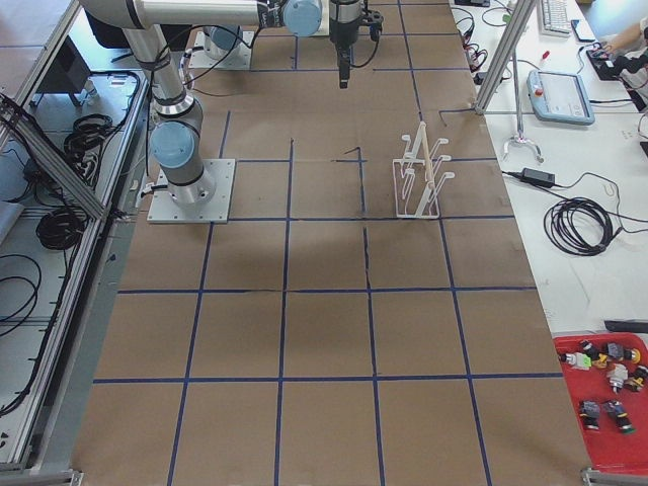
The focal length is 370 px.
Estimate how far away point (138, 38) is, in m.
0.886
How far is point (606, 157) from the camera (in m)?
1.388
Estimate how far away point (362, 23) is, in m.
0.894
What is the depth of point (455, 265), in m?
1.093
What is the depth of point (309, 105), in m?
1.433
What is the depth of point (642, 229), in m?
1.234
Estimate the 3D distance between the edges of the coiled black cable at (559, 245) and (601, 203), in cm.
22.7
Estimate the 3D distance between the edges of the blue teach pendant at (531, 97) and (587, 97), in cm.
22.9
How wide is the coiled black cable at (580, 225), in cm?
20.2
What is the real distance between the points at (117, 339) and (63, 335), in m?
0.939
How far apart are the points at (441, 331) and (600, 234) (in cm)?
68.5
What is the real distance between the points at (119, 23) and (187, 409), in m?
0.857
